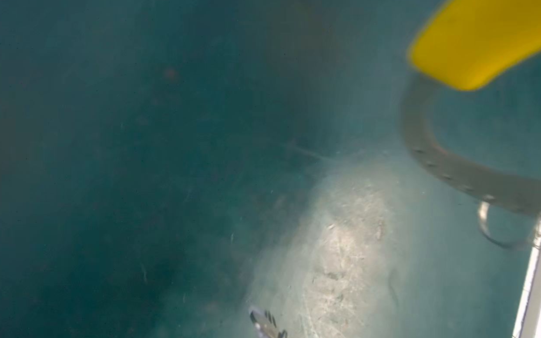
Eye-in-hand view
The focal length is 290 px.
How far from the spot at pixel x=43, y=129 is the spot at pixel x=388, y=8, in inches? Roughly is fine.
9
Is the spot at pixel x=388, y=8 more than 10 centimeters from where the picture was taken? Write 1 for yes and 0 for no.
1
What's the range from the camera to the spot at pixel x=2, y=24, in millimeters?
172
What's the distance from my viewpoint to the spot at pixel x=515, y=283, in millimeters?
213
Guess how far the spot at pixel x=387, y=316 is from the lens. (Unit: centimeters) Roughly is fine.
19
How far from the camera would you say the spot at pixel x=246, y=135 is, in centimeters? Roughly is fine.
19
